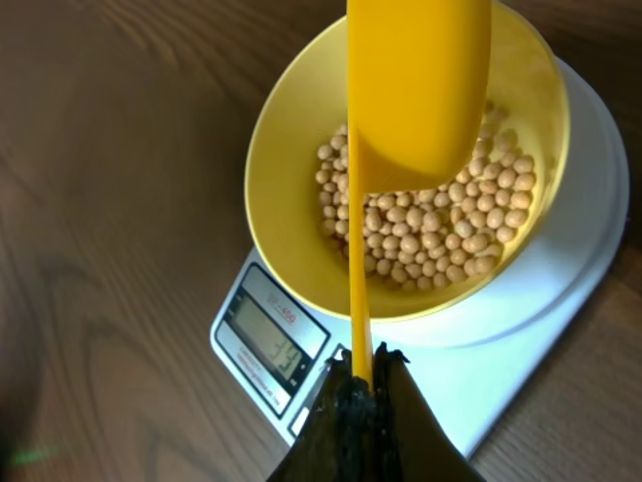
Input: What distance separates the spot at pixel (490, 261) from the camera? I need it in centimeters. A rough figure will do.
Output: 15
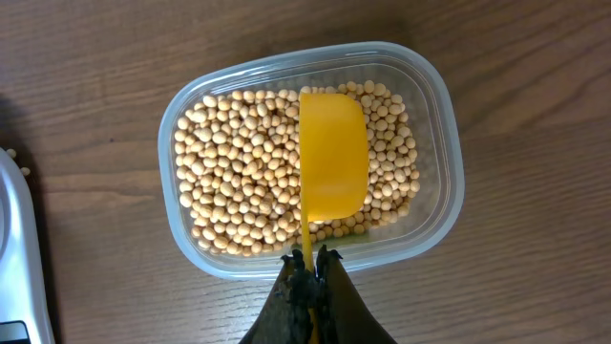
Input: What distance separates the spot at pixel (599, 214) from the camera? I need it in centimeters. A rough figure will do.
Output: 22
